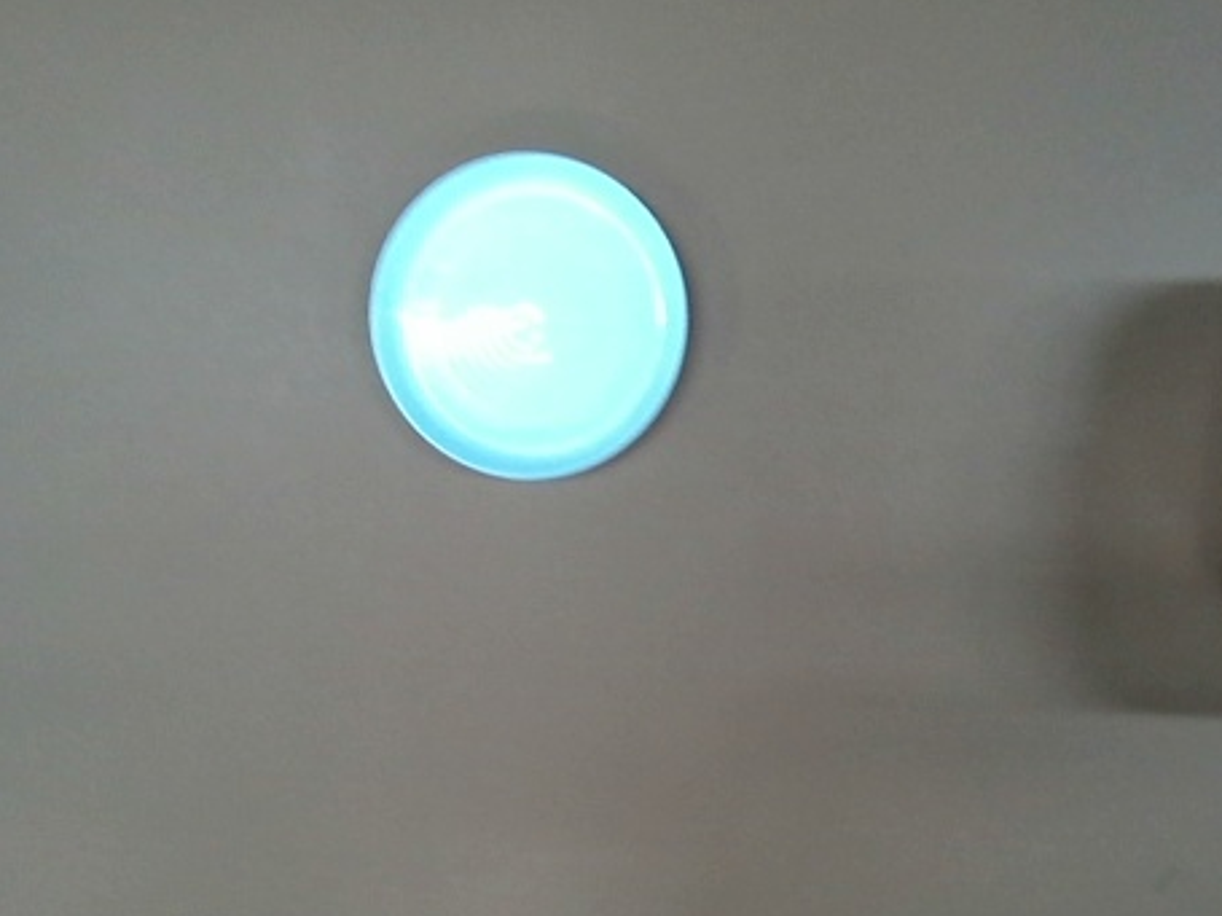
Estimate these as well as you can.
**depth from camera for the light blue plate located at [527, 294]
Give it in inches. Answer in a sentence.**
That's 24.2 inches.

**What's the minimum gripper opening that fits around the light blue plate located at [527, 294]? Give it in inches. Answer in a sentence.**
My estimate is 7.3 inches.

